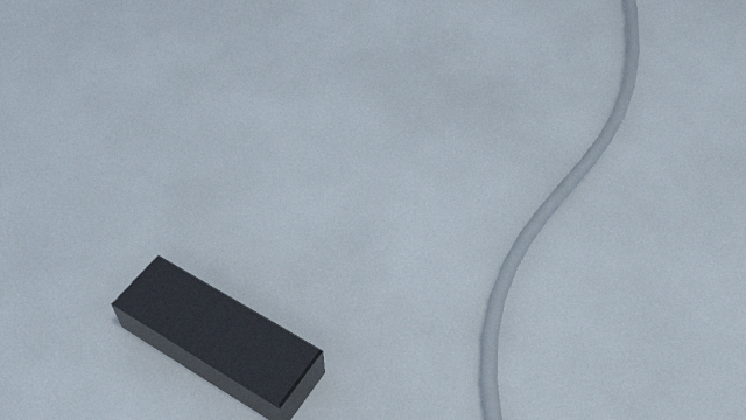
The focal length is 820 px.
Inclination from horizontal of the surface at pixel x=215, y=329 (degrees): 0
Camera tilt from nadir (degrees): 38
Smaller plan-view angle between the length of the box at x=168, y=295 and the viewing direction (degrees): 58
